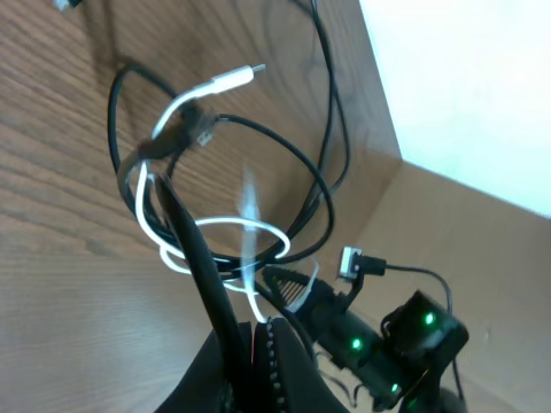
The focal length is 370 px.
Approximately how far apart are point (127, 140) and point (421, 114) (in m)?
0.576

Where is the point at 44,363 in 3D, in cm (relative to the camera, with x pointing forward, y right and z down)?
(28.4, -18.4, 12.5)

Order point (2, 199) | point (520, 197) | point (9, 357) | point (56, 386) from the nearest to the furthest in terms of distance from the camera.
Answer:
point (2, 199), point (9, 357), point (56, 386), point (520, 197)

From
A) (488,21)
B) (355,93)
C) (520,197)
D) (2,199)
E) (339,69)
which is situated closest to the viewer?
(2,199)

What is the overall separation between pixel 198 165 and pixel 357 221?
0.666 meters

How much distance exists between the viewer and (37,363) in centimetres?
27.8

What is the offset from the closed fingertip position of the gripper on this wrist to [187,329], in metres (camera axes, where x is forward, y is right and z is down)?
(0.366, -0.104, 0.121)

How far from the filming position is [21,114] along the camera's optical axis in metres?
0.190

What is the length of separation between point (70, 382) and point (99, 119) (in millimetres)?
242

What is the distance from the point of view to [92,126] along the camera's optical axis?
0.229 m

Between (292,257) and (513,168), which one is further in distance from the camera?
(513,168)

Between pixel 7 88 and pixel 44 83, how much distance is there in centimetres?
1.9

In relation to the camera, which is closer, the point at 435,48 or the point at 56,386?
the point at 56,386

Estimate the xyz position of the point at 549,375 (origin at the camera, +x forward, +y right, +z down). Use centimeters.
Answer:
(82.2, 58.2, 36.1)

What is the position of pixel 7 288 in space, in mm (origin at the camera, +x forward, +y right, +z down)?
(229, -173, 53)

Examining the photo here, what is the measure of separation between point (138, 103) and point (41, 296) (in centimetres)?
15.3

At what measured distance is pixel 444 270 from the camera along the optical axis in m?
0.939

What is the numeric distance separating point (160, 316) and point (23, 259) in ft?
0.618

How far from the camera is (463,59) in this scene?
0.475m

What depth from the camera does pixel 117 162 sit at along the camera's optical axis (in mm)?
255

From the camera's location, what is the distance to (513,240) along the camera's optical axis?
0.890m

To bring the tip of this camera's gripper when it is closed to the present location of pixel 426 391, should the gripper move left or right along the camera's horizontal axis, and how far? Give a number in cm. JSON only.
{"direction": "right", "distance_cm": 16.6}

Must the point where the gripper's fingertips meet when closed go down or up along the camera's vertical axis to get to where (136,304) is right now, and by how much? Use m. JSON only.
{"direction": "down", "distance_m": 0.060}

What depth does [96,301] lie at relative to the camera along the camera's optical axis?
30.3 centimetres

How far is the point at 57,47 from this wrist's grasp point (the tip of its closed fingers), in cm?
18.8

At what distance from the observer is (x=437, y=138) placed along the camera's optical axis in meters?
0.767

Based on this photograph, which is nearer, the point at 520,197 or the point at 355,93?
the point at 355,93
